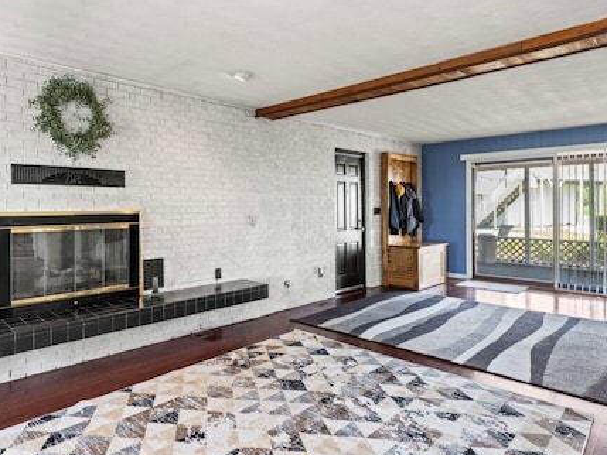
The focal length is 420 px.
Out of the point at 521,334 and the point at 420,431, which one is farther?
the point at 521,334

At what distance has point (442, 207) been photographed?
8182 millimetres

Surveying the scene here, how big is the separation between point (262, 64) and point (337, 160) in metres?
3.06

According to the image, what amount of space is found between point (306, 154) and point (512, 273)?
504 cm

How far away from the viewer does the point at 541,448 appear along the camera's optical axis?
2.50 metres

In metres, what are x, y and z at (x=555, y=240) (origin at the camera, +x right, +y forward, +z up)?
(3.97, 7.13, -0.19)

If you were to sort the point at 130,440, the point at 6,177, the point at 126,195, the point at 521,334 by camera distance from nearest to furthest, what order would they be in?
the point at 130,440, the point at 6,177, the point at 126,195, the point at 521,334

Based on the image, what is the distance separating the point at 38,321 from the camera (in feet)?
10.1

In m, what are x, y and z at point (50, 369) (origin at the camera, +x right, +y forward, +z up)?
(-2.09, 3.39, -1.17)

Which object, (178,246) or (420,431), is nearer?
(420,431)

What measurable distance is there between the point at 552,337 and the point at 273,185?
3.40 metres

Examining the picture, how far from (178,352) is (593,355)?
3.69m

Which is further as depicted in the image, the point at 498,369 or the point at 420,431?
the point at 498,369

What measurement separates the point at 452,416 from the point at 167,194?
122 inches

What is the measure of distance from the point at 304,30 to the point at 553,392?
123 inches

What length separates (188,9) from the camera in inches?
96.3

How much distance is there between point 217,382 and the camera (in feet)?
10.5

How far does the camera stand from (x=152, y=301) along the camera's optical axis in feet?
12.4

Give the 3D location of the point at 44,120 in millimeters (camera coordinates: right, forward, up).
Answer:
(-2096, 3226, 865)

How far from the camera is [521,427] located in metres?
2.72

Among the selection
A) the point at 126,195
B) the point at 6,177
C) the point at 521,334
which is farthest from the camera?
the point at 521,334

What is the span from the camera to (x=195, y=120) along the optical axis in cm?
444

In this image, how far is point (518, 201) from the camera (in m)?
8.18
